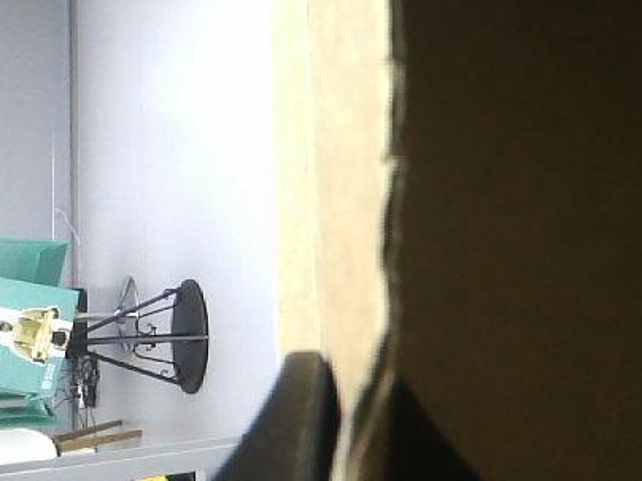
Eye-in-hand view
- From where the camera sits, does the spot at pixel (148, 57) lie nearer than the spot at pixel (237, 138)? Reply YES or NO.
- NO
- From where the camera sits, does the spot at pixel (191, 373) lie nearer than the spot at pixel (23, 94)? Reply YES or NO.
- YES
- What's the depth of the spot at pixel (135, 321) in this frame?
- It's 3.65 metres away.
- What is the depth value of the spot at pixel (38, 119)?
- The camera is 4.17 metres from the spot at pixel (38, 119).
- In this photo, does the spot at pixel (124, 354) lie less than 1.9 metres from the point the shot was taken from? Reply YES or NO.
- NO
